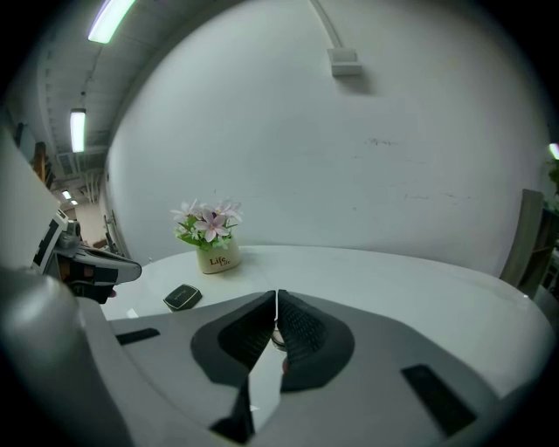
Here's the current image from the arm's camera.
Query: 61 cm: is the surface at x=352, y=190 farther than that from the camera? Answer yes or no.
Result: No.
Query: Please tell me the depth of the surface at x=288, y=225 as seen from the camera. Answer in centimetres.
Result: Close to 42.7 cm.
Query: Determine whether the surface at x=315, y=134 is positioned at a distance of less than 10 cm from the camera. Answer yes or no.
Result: No.
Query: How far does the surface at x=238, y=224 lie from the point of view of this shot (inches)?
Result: Around 19.3 in.
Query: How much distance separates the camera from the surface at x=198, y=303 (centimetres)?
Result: Close to 21.8 cm.
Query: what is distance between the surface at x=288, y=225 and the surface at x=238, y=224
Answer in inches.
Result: roughly 7.7 in
